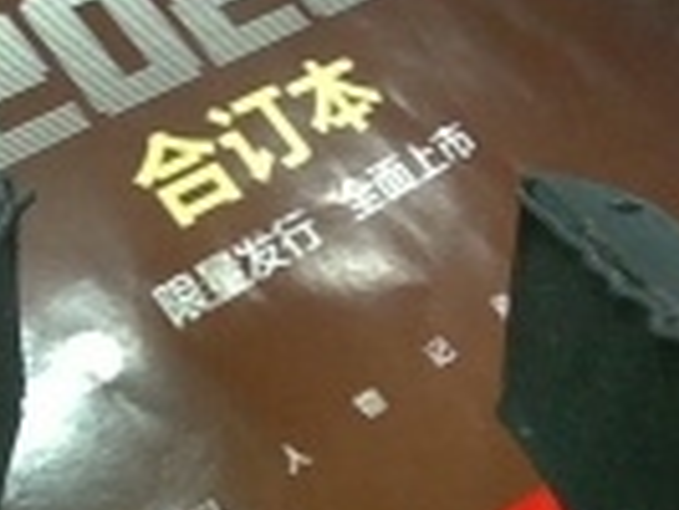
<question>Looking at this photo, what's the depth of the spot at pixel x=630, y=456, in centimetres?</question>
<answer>Its depth is about 9 centimetres.</answer>
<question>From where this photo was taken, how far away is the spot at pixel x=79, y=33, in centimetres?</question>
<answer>The spot at pixel x=79, y=33 sits about 15 centimetres away.</answer>
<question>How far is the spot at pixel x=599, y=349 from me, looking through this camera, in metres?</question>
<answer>Depth: 0.09 metres.</answer>
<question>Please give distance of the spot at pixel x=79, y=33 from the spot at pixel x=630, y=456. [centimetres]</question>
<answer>Roughly 10 centimetres.</answer>
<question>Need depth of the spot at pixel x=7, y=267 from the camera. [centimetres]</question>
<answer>It's about 9 centimetres away.</answer>
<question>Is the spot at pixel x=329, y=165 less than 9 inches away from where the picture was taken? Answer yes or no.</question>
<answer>yes</answer>
